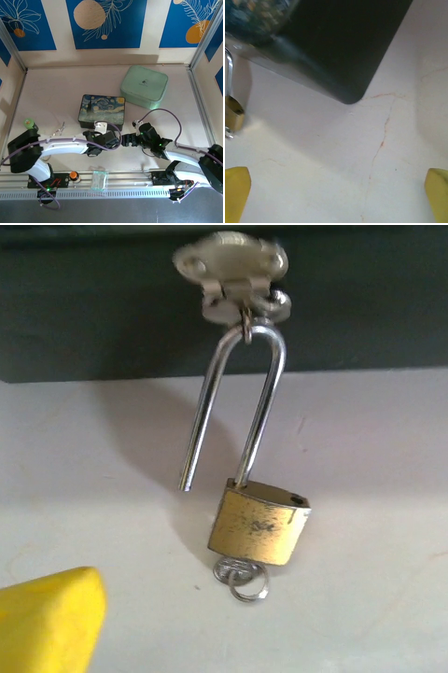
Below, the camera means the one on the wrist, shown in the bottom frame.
Would a 2 centimetres advance of the TCP along its approach vector fall short of the padlock near (x=258, y=525)? Write 1 for yes and 0 for no. 1
Along the gripper's pointing direction, would the dark box near (x=394, y=309) lie beyond a 8 centimetres advance? Write 1 for yes and 0 for no. 0
In the gripper frame, how far must I translate up or down so I'm aligned with the dark box near (x=394, y=309)? Round it. up: 6 centimetres
left or right for the dark box near (x=394, y=309) right
